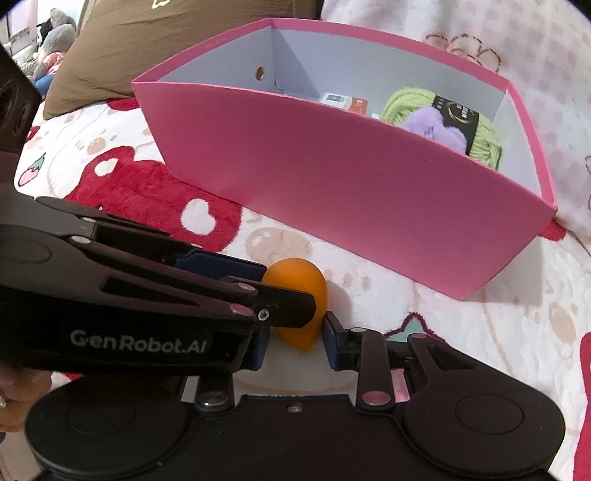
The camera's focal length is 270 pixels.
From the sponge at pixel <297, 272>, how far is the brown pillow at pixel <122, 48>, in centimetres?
Roughly 50 cm
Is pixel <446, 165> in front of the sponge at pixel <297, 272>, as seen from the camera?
Yes
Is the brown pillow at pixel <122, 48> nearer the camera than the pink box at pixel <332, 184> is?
No
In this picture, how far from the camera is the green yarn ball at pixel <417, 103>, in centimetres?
Roughly 19 cm
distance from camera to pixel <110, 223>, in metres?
Roughly 0.11 m
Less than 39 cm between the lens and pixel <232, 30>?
Yes
